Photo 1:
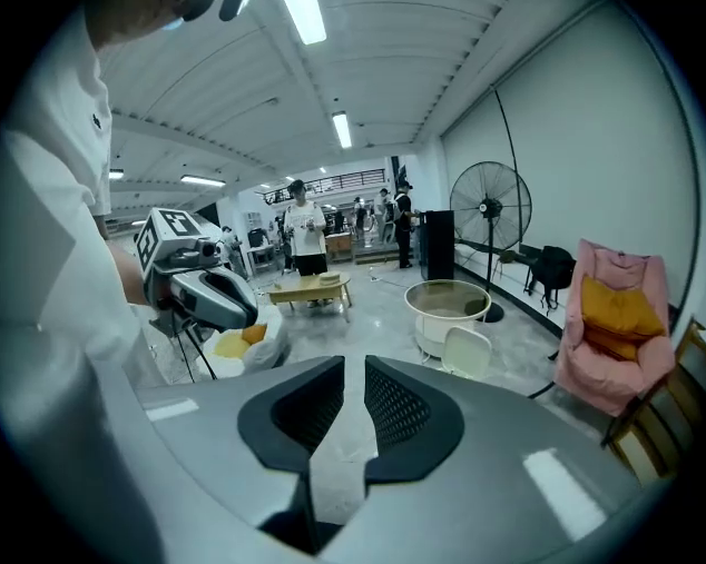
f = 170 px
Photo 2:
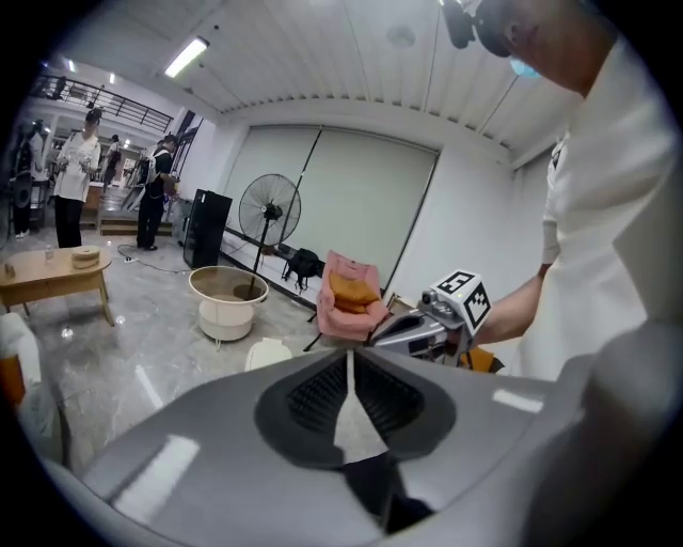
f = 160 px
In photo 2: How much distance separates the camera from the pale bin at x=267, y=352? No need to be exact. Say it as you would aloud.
Two feet
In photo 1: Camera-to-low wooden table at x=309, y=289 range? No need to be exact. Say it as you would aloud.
Six feet
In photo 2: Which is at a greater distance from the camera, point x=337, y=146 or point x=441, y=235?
Point x=337, y=146
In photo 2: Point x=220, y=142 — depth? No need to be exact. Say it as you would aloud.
Eight feet
